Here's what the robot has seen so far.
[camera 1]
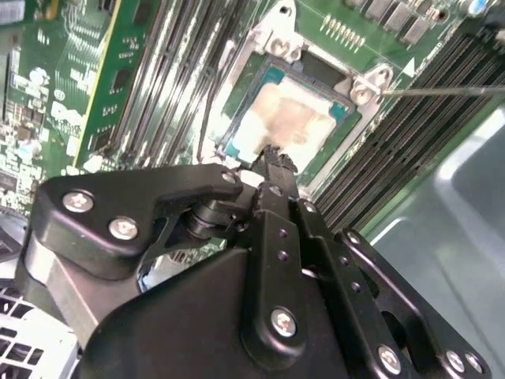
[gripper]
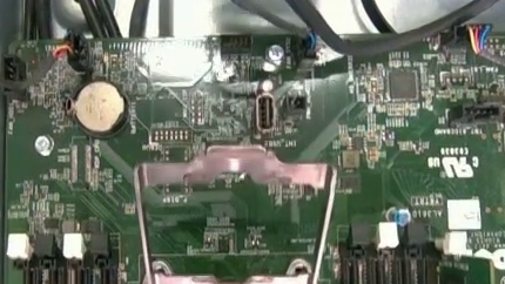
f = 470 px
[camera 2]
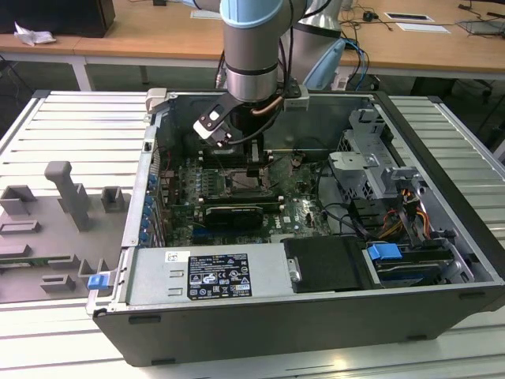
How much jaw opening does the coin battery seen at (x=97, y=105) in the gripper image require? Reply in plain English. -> I'd estimate 0.9 in.
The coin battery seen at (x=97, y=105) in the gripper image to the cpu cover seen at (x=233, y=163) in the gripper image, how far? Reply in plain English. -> About 2.3 in.
